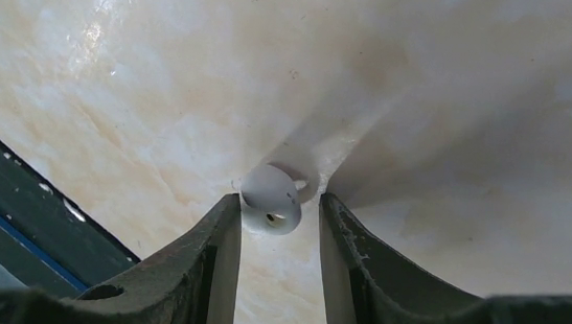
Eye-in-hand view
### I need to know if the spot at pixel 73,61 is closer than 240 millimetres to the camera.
Yes.

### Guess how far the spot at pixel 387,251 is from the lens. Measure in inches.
Approximately 4 inches.

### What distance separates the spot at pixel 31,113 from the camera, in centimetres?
Approximately 19 centimetres.

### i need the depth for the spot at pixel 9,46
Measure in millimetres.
Approximately 171 millimetres.

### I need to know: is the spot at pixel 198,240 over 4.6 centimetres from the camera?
Yes.

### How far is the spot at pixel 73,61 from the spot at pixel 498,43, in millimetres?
Approximately 139 millimetres.

